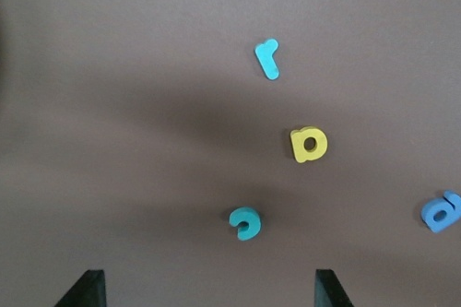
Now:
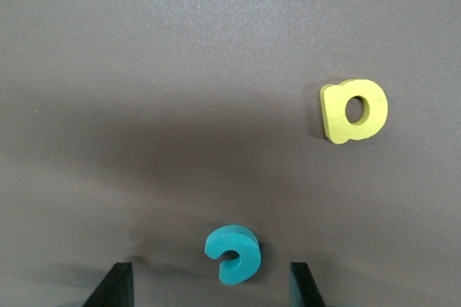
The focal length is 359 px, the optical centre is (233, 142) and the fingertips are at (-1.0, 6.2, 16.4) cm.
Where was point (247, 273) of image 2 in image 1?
[253, 233]
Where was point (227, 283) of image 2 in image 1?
[242, 239]
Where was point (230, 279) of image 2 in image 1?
[244, 237]
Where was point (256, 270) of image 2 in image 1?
[258, 231]
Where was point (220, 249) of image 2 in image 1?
[237, 221]
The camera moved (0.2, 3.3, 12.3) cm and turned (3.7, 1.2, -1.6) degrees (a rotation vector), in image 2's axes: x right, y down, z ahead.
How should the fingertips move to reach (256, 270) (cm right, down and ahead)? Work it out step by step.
In image 1: (258, 231)
Lens distortion: small
With the camera's turn undone = (258, 231) rotated by (-3.7, -1.2, 1.6) degrees = (248, 256)
Parallax in y = 256 - 270 = -14 px
Pixels from centre = 256 - 142 = 114 px
Depth = (focal length * move down - pixels from centre * move ahead) / parallax = (359 * 3.3 - 114 * 12.3) / (-14) = (1184.7 - 1402.2) / (-14) = -217.5 / (-14) = 15.5 cm
Right of the camera = (x - centre x) * depth / focal length = (256 - 233) * 15.5 / 359 = 1.0 cm
Down from the camera = (y - centre y) * depth / focal length = (270 - 142) * 15.5 / 359 = 5.5 cm
Offset = (right, down, depth) - fingertips = (1.0, 5.5, 15.5) - (-1.0, 6.2, 16.4) = (2.0, -0.7, -0.9) cm
Between the fingers? maybe
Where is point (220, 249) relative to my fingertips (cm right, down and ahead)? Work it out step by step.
In image 1: (237, 221)
Lens distortion: small
With the camera's turn undone = (237, 221) rotated by (-3.7, -1.2, 1.6) degrees = (227, 246)
Parallax in x = 227 - 220 = 7 px, too small to triangulate
Depth: about 15.2 cm
Right of the camera = (x - centre x) * depth / focal length = (220 - 233) * 15.2 / 359 = -0.6 cm
Down from the camera = (y - centre y) * depth / focal length = (249 - 142) * 15.2 / 359 = 4.5 cm
Offset = (right, down, depth) - fingertips = (-0.6, 4.5, 15.2) - (-1.0, 6.2, 16.4) = (0.4, -1.7, -1.2) cm
Between the fingers? maybe
